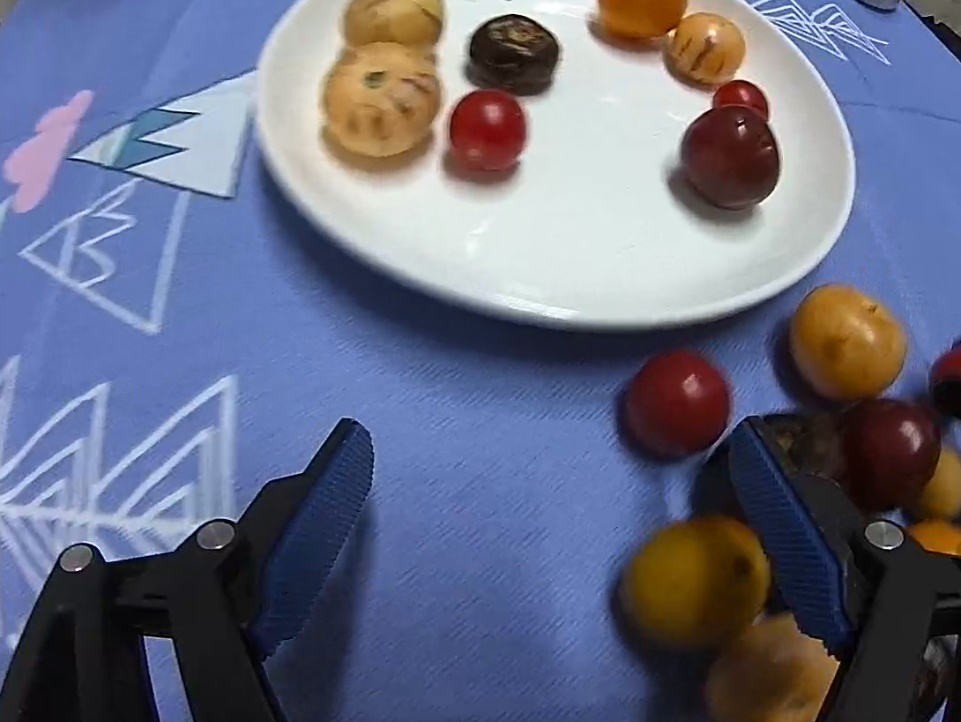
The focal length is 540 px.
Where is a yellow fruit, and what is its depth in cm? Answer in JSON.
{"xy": [695, 585], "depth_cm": 10.9}
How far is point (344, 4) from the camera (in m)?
0.221
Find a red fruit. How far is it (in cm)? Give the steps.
Pixel: (675, 398)
Endpoints: (638, 444), (715, 367)
Span in the image = √((715 - 638)² + (444 - 367)²) = 109 px
True span ≈ 3.1 cm
Depth = focal length · true span / span in the image = 540 · 3.1 / 109 = 15.4 cm
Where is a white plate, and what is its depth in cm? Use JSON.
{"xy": [587, 239], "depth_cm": 19.4}
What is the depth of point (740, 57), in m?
0.247
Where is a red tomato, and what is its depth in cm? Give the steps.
Pixel: (485, 124)
Endpoints: (449, 130), (526, 130)
Span in the image = 526 - 449 = 77 px
True span ≈ 2.7 cm
Depth = focal length · true span / span in the image = 540 · 2.7 / 77 = 18.9 cm
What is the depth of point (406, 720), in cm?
10.5
